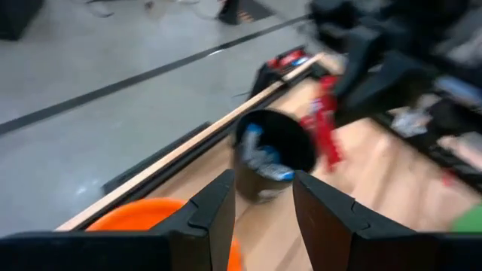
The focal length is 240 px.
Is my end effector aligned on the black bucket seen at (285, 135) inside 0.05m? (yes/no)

No

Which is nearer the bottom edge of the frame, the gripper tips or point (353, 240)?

Point (353, 240)

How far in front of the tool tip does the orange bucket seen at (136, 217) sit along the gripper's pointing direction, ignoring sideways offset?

Around 0.119m

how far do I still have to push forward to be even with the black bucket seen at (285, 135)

Around 0.343m

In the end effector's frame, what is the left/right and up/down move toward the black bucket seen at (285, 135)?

Right by 0.068m; down by 0.100m

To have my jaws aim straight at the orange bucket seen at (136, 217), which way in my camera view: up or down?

Down

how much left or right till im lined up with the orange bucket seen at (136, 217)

Left by 0.125m

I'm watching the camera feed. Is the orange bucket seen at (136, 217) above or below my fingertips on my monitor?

Below

